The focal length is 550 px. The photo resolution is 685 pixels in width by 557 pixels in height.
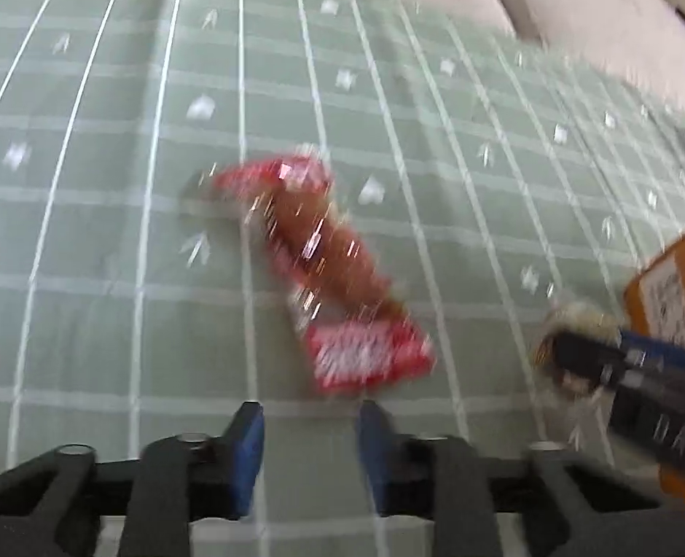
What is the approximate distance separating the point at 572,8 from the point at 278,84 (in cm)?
52.9

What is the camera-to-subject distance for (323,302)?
23.7 centimetres

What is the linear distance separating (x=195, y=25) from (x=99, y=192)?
6.45 inches

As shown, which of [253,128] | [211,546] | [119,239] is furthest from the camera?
[253,128]

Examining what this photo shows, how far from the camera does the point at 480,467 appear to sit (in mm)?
89

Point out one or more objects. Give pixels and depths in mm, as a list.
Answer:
- red snack packet (317, 278): 241 mm

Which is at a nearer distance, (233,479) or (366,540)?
(233,479)

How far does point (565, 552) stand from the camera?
6.1 cm

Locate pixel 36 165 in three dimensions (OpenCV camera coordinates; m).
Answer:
(-0.151, -0.057, 0.235)

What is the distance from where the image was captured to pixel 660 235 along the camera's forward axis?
0.40 meters

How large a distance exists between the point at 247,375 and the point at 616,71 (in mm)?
612

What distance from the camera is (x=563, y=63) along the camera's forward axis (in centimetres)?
51.4

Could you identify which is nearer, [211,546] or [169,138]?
[211,546]

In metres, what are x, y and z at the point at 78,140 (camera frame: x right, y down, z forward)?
(-0.136, -0.072, 0.251)

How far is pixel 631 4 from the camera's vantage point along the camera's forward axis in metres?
0.76

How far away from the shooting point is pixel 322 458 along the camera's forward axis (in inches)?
8.33

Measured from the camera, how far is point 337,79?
0.35 m

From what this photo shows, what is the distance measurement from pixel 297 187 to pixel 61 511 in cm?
21.3
